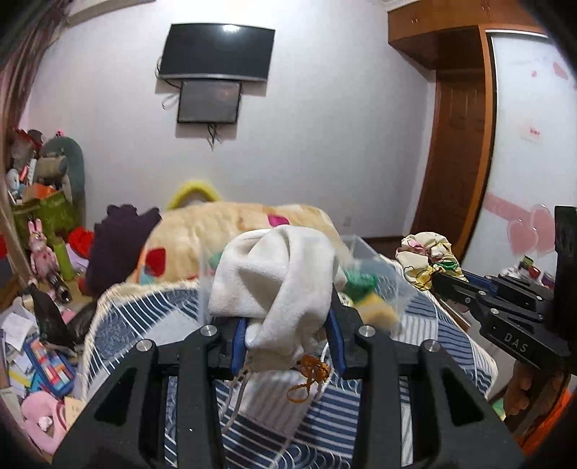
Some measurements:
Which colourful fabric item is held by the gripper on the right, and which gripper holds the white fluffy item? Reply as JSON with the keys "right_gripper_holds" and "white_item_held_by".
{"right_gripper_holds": "crumpled multicoloured cloth", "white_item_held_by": "the gripper at the bottom centre"}
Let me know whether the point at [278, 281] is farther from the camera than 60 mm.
Yes
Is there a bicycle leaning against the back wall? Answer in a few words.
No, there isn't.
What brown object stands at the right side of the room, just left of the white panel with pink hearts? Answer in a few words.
A wooden door
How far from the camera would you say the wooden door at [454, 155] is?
1553 mm
